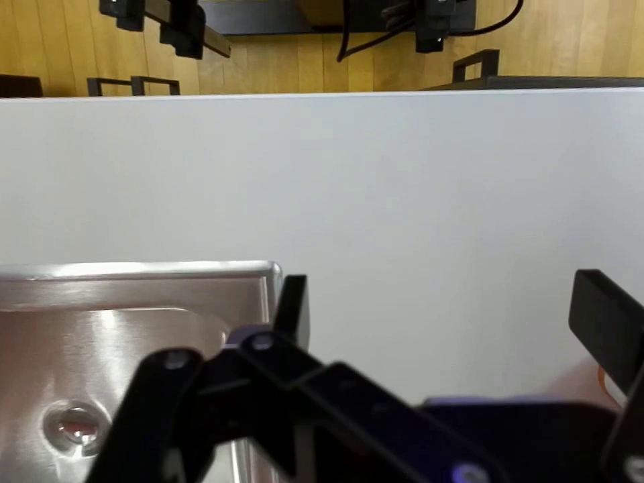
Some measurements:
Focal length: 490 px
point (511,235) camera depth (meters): 0.33
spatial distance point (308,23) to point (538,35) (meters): 0.56
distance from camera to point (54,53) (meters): 1.20
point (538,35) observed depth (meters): 1.16
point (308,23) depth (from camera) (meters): 1.11
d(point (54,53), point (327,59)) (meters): 0.65
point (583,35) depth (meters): 1.16
